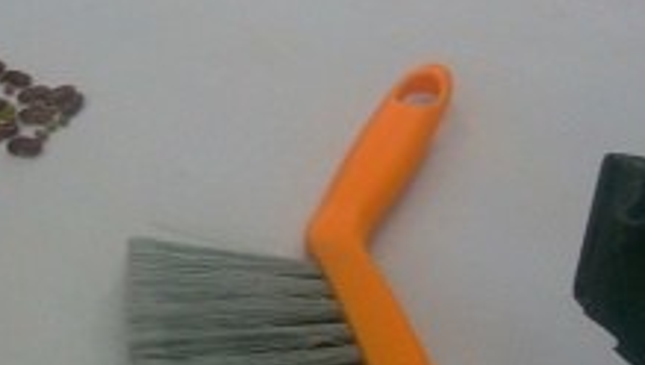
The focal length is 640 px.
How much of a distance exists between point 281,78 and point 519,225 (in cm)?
12.3

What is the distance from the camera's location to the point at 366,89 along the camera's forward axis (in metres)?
0.290

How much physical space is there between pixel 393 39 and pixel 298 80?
5.6cm

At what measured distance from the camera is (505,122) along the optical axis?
0.275m

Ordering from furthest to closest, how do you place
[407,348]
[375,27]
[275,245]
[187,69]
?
[375,27]
[187,69]
[275,245]
[407,348]

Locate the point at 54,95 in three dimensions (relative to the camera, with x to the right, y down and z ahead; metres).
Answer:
(-0.121, -0.040, 0.275)

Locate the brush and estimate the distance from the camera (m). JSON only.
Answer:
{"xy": [372, 316], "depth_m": 0.180}

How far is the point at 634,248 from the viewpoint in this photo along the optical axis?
84mm

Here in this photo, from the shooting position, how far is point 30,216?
0.738 feet

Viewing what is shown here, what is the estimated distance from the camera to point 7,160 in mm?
247

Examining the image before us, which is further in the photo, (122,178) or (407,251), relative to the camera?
(122,178)

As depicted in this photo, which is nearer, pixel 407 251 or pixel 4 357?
pixel 4 357

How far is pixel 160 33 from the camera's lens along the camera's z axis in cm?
32.2

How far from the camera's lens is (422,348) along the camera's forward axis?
19.5cm

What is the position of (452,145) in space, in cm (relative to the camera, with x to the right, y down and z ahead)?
(4.9, -1.4, 26.3)

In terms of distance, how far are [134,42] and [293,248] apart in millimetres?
159

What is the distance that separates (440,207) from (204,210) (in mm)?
84

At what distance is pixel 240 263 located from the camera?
0.200m
